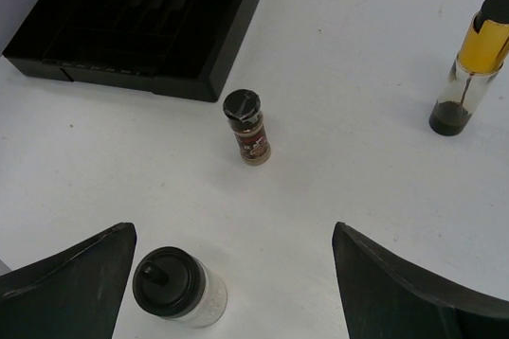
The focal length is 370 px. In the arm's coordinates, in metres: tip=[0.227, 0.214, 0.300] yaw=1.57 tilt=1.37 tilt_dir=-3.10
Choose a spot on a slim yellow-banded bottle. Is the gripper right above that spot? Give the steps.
Slim yellow-banded bottle: pixel (504, 15)
Where the gripper would land: (292, 328)
Gap right in the image ≈ 0.203 m
Gap up in the image ≈ 0.220 m
Image right, in the arm's axes = (cos(yaw), sin(yaw)) = (cos(1.57), sin(1.57)) = (0.001, 1.000)
Image up, in the arm's axes = (-sin(yaw), cos(yaw)) = (-1.000, 0.001)
Move = gap right * image right + gap up * image up = 0.203 * (0.001, 1.000) + 0.220 * (-1.000, 0.001) = (-0.220, 0.203) m
Target = tip + move = (0.227, 0.214) + (-0.220, 0.203) = (0.007, 0.417) m
Length of the move = sqrt((-0.220)^2 + 0.203^2) = 0.299 m
Lined up (within 0.02 m)? 0.299 >= 0.02, so no
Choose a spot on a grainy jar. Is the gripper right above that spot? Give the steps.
Grainy jar: pixel (175, 288)
Where the gripper would land: (292, 328)
Gap right in the image ≈ -0.090 m
Gap up in the image ≈ 0.020 m
Image right, in the arm's axes = (cos(yaw), sin(yaw)) = (cos(1.57), sin(1.57)) = (0.001, 1.000)
Image up, in the arm's axes = (-sin(yaw), cos(yaw)) = (-1.000, 0.001)
Move = gap right * image right + gap up * image up = -0.090 * (0.001, 1.000) + 0.020 * (-1.000, 0.001) = (-0.020, -0.090) m
Target = tip + move = (0.227, 0.214) + (-0.020, -0.090) = (0.207, 0.124) m
Length of the move = sqrt((-0.020)^2 + (-0.090)^2) = 0.092 m
Lined up (within 0.02 m)? 0.092 >= 0.02, so no
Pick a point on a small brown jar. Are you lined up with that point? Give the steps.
Small brown jar: pixel (243, 103)
Where the gripper would land: (292, 328)
Gap right in the image ≈ -0.033 m
Gap up in the image ≈ 0.214 m
Image right, in the arm's axes = (cos(yaw), sin(yaw)) = (cos(1.57), sin(1.57)) = (0.001, 1.000)
Image up, in the arm's axes = (-sin(yaw), cos(yaw)) = (-1.000, 0.001)
Move = gap right * image right + gap up * image up = -0.033 * (0.001, 1.000) + 0.214 * (-1.000, 0.001) = (-0.214, -0.033) m
Target = tip + move = (0.227, 0.214) + (-0.214, -0.033) = (0.013, 0.181) m
Length of the move = sqrt((-0.214)^2 + (-0.033)^2) = 0.217 m
Lined up (within 0.02 m)? 0.217 >= 0.02, so no
